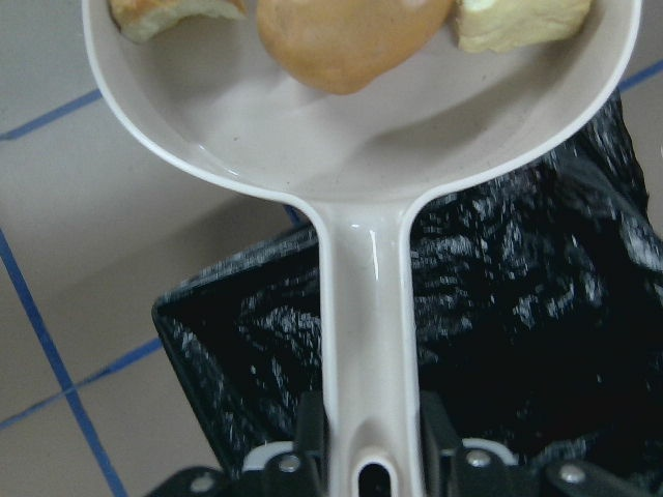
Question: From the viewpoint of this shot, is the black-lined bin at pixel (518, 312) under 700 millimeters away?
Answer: Yes

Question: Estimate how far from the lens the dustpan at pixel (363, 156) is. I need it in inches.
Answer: Around 8.5 inches.

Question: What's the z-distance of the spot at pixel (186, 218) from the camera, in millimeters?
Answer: Maybe 419 millimeters.

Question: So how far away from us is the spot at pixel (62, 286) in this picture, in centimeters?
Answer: It's about 41.0 centimeters away.

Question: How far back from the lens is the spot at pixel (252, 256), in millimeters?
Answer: The camera is 325 millimeters from the spot at pixel (252, 256).

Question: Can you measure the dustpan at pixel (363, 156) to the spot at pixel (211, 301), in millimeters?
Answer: Around 164 millimeters.

